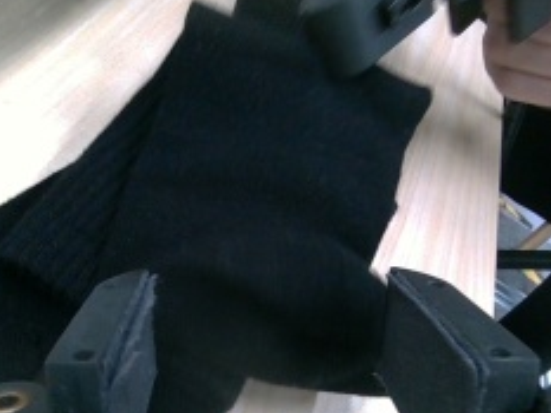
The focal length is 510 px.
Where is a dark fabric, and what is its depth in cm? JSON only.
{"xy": [228, 187], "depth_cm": 14.5}
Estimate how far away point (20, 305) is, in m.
0.118
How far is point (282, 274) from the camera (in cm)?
12.7
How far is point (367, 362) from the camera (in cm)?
11.6
